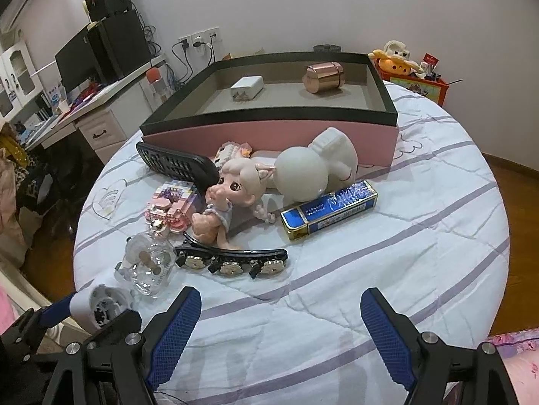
To guide a person at the camera from the doll to the white figurine, do I say go right or left? Return JSON.
Answer: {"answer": "right"}
If this photo were flipped top-to-bottom, which side of the white figurine would the black hair clip be on: right or left? Return JSON.
Answer: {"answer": "left"}
The pink brick model would fall on which page of a book spread, right or left, if the image is printed mirrored? Return JSON.
Answer: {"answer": "right"}
To hold on to the black remote with a single half-width crop, which side should I cut away, left or right? Return JSON.
Answer: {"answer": "right"}
